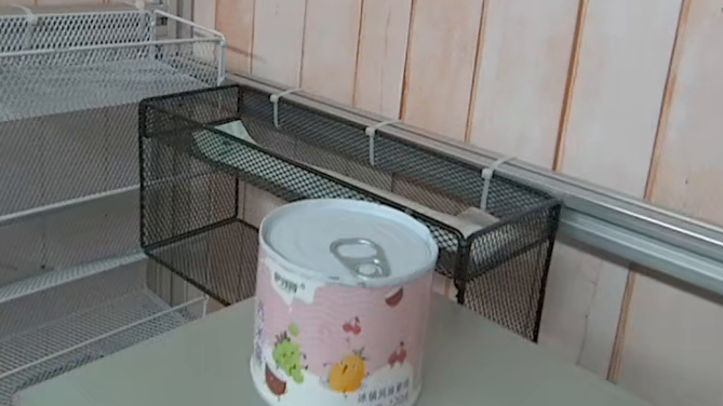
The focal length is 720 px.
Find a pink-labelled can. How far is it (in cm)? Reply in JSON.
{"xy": [348, 257], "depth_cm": 29.0}
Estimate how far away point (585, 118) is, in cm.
50.8
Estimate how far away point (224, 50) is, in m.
0.73
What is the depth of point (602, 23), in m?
0.49
